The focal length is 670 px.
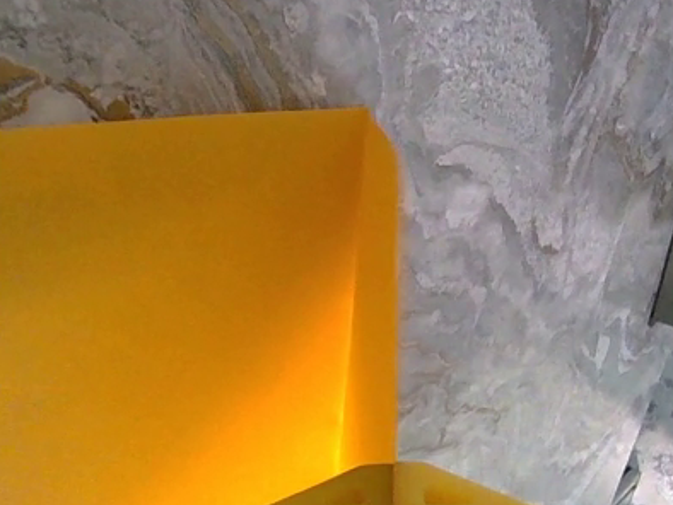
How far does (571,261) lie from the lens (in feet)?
0.984

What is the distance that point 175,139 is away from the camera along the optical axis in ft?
0.381

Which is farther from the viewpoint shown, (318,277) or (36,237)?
(318,277)

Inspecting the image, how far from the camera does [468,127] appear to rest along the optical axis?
193 mm

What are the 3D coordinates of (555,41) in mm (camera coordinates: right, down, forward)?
(73, -70, 216)

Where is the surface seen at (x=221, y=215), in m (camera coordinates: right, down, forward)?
(-0.021, -0.007, 0.127)

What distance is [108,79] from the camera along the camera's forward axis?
4.23 inches

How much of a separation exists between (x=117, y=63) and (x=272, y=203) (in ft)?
0.132

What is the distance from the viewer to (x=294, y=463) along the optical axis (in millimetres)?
169

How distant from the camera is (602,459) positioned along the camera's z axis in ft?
1.678

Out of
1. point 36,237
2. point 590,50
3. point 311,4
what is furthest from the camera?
point 590,50

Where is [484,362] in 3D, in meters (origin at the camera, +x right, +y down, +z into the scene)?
(0.059, 0.044, 0.263)

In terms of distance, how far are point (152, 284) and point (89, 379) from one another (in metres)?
0.020

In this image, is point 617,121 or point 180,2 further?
point 617,121

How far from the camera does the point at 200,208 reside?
0.124 m

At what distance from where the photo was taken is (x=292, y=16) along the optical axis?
0.130m

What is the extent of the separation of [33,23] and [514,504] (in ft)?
0.295

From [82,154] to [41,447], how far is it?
0.052 meters

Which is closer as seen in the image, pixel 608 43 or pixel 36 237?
pixel 36 237

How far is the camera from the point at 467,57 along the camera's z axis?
0.180 metres

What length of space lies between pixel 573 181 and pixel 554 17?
80mm

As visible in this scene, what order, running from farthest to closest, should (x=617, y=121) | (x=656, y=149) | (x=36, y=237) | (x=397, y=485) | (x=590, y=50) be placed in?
(x=656, y=149)
(x=617, y=121)
(x=590, y=50)
(x=36, y=237)
(x=397, y=485)

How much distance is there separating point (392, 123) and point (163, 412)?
8.5cm
